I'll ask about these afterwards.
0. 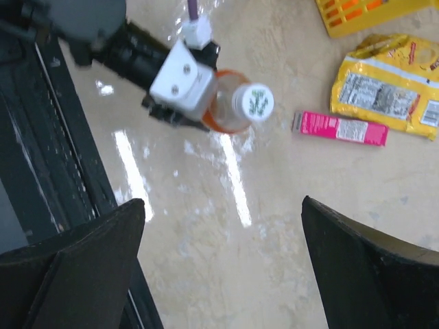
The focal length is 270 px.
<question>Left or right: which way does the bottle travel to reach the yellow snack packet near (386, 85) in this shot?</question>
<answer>right</answer>
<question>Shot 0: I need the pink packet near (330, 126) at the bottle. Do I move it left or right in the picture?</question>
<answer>left</answer>
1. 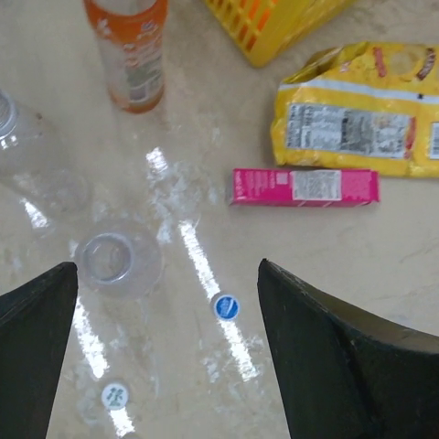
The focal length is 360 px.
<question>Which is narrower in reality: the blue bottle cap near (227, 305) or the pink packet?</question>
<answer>the blue bottle cap</answer>
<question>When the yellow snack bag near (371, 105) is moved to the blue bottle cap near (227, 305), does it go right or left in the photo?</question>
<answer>left</answer>
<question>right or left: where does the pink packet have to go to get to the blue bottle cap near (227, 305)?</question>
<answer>left</answer>
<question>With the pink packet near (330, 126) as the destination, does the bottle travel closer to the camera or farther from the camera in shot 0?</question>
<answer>farther</answer>
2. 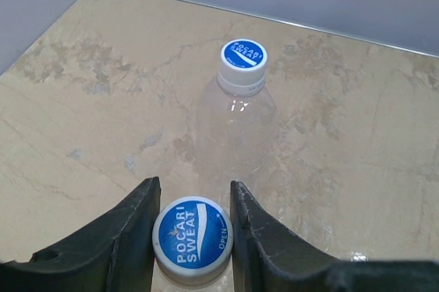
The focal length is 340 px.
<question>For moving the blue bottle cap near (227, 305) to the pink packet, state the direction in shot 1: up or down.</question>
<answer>up</answer>
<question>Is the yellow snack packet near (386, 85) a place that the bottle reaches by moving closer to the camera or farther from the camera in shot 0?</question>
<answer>farther</answer>
